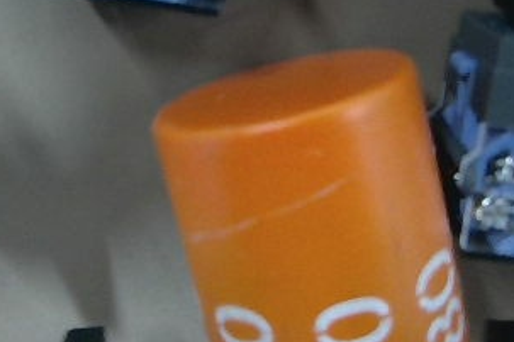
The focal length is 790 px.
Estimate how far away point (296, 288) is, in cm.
11.7
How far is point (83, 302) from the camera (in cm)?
16.7
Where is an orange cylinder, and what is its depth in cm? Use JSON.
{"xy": [299, 165], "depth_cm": 11.3}
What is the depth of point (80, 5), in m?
0.156
